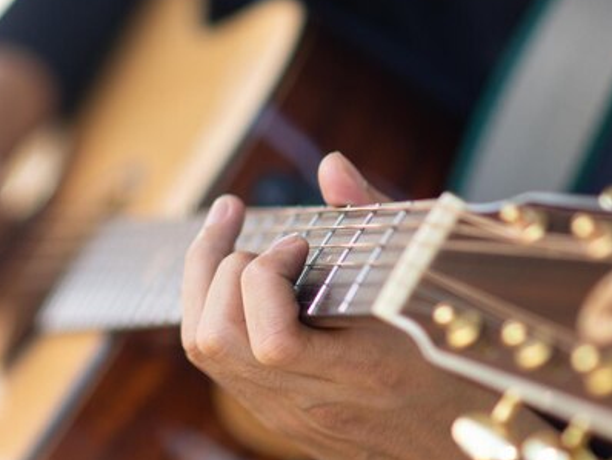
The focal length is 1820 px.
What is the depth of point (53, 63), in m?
1.23
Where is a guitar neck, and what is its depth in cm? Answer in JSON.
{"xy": [157, 257], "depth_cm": 87.2}
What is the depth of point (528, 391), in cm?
60.8
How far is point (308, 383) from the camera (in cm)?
70.5
